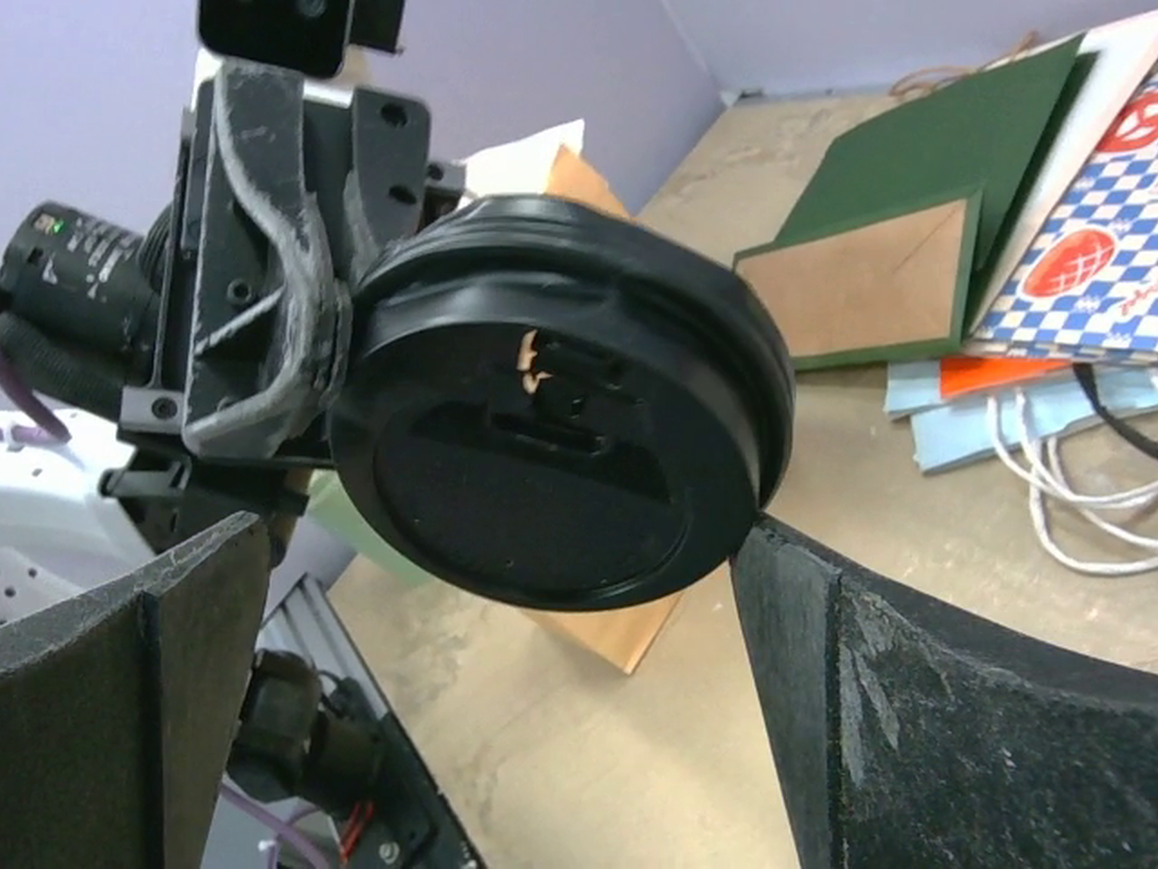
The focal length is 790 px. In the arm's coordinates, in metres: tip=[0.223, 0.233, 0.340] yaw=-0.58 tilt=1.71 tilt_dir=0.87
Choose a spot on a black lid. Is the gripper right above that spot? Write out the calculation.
Black lid: pixel (558, 426)
Going straight down, the gripper lands at: (498, 527)
Error right in the image ≈ 0.026 m
Error up in the image ≈ -0.007 m, after correcting for the viewing angle (in raw pixels, the point is above the landing spot)
Image right, in the arm's axes = (cos(yaw), sin(yaw)) = (cos(-0.58), sin(-0.58)) = (0.836, -0.548)
Image up, in the arm's axes = (-sin(yaw), cos(yaw)) = (0.548, 0.836)
Move = error right × image right + error up × image up = 0.026 × (0.836, -0.548) + (-0.007) × (0.548, 0.836) = (0.018, -0.020) m
Goal = tip + move = (0.223, 0.233) + (0.018, -0.020) = (0.241, 0.213) m
Distance to move = √(0.018² + (-0.020)²) = 0.027 m
Lined up (within 0.02 m)? 0.027 ≥ 0.02, so no
